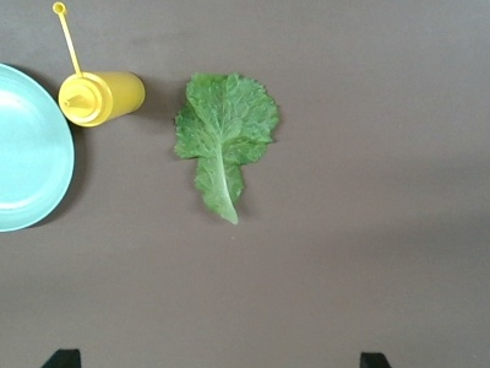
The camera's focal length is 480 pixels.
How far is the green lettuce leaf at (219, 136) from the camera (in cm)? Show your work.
Physical span ≈ 14.0 cm
Opposite edges: (197, 188), (245, 77)
Apparent span = √((245 − 197)² + (188 − 77)²) = 121 px
Distance = focal length × physical span ÷ apparent span = 480 × 14.0 ÷ 121 = 55.5 cm
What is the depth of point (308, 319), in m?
0.621
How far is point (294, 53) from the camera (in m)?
0.543
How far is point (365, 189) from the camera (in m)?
0.580
